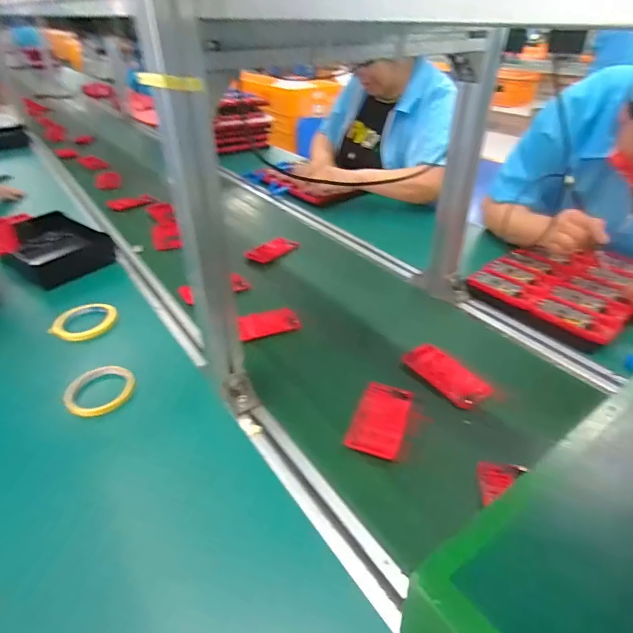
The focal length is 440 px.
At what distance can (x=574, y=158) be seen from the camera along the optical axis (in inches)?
33.55

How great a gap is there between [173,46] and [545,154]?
795 mm

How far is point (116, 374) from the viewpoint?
62.9 centimetres

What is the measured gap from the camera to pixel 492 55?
59.8 cm

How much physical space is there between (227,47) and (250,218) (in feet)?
2.73

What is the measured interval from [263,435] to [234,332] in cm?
13.9

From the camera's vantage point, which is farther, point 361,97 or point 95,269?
point 361,97

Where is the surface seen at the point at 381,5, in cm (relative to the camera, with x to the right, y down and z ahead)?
(7.1, -33.9, 47.5)

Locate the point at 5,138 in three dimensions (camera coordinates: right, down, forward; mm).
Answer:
(-1089, -624, 1521)

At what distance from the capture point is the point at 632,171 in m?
0.74

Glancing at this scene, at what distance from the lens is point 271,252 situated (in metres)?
0.94

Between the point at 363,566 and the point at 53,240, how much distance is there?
3.089ft

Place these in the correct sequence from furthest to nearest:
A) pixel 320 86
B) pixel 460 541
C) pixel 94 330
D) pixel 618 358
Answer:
pixel 320 86 → pixel 94 330 → pixel 618 358 → pixel 460 541

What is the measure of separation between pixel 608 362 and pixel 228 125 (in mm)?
1376

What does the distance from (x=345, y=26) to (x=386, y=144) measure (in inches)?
29.70

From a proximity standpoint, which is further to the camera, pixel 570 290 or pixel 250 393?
pixel 570 290

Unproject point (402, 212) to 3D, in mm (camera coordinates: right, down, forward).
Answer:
(240, -289, 1211)

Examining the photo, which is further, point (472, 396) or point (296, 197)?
point (296, 197)

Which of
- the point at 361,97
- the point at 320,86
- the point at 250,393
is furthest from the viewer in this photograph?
the point at 320,86

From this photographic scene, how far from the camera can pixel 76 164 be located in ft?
4.95

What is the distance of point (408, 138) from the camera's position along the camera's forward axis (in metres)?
1.17

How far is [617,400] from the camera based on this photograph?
1.477 feet

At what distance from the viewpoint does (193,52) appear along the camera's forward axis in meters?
0.38
